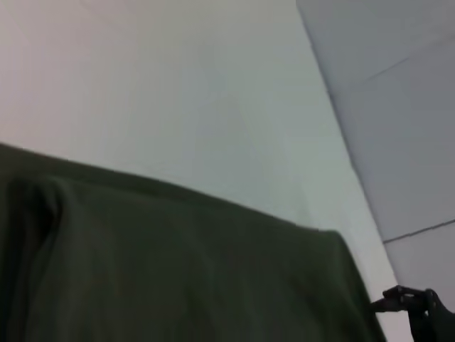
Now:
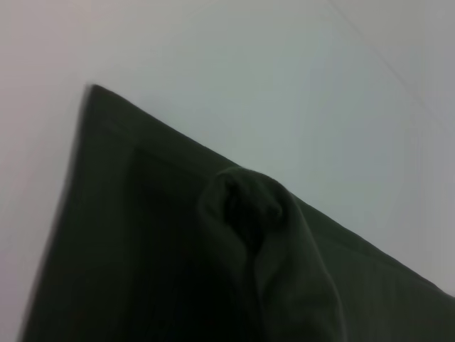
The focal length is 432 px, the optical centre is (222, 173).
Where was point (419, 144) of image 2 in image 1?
[224, 106]
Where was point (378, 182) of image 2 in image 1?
[192, 141]
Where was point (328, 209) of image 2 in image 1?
[147, 171]
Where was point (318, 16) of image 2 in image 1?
out of view
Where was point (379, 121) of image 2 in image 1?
[180, 88]
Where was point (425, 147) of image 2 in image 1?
[230, 107]
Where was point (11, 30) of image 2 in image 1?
out of view
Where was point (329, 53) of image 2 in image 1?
[113, 28]
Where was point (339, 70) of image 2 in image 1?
[128, 44]
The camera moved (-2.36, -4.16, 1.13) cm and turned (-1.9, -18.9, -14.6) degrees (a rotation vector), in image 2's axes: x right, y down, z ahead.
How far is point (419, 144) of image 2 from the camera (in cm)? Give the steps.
In image 1: (224, 106)
Lens distortion: small
Corrected for the turn = (224, 106) rotated by (1.9, 18.9, 14.6) degrees = (392, 108)
Disparity in y = 108 − 144 = -36 px
Pixels from centre = 108 − 173 = -65 px
Depth = (focal length × move down − pixels from centre × move ahead) / disparity = (432 × (-4.16) − (-65) × 1.13) / (-36) = (-1797.12 − (-73.45)) / (-36) = -1723.67 / (-36) = 47.9 cm
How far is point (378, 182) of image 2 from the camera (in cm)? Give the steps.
In image 1: (192, 141)
Lens distortion: small
Corrected for the turn = (192, 141) rotated by (1.9, 18.9, 14.6) degrees = (347, 137)
Disparity in y = 137 − 182 = -45 px
Pixels from centre = 137 − 173 = -36 px
Depth = (focal length × move down − pixels from centre × move ahead) / disparity = (432 × (-4.16) − (-36) × 1.13) / (-45) = (-1797.12 − (-40.68)) / (-45) = -1756.44 / (-45) = 39.0 cm
